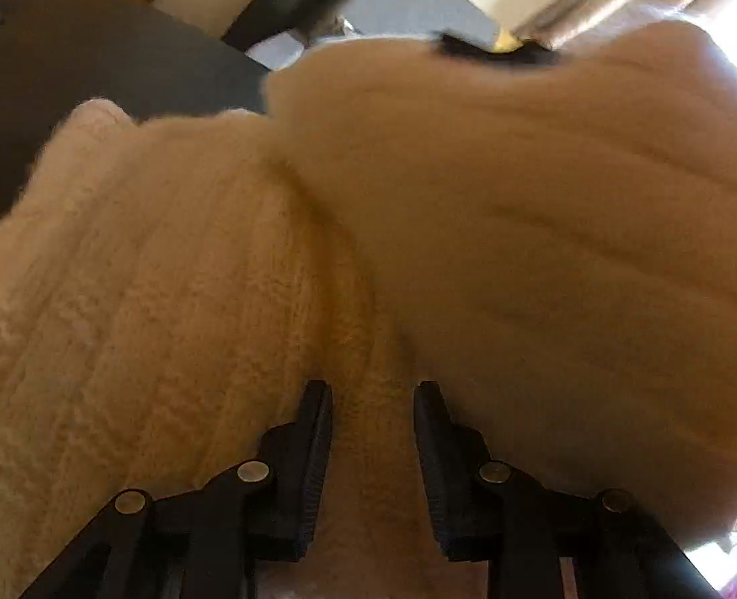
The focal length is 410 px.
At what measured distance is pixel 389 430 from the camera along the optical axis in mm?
109

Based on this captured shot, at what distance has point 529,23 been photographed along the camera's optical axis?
1.019 meters

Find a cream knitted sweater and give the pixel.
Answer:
[142, 311]

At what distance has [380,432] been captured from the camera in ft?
0.356

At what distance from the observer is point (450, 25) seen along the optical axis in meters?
0.842

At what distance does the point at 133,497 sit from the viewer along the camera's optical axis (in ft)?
0.229

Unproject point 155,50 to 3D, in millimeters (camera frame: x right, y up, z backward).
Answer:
(-189, 219, -278)

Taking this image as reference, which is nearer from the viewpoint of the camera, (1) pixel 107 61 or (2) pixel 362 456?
(2) pixel 362 456

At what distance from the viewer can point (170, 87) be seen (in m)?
0.253

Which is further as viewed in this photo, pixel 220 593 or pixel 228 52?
pixel 228 52

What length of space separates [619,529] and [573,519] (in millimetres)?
11

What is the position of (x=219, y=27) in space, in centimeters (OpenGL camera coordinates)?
(-45.3, 82.0, -98.0)

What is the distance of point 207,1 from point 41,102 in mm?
1136

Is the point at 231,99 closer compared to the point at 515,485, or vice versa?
the point at 515,485

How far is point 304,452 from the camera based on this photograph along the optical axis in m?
0.087

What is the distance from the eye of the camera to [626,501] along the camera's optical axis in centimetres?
6.6

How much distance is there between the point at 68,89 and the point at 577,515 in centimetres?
30.5
